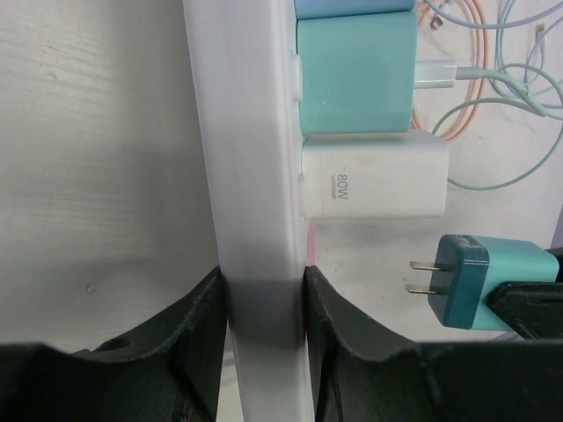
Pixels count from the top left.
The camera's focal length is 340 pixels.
**Question:** Output the position of the teal plug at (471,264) relative to the camera: x, y, z in m, axes x right, y up, z backward.
**Answer:** (0.083, -0.023, -0.153)

**Question:** Give the 3D coordinates of the white charger relative to the camera origin, in m, with the axis convention x right, y up, z backward.
**Answer:** (0.033, 0.015, -0.130)

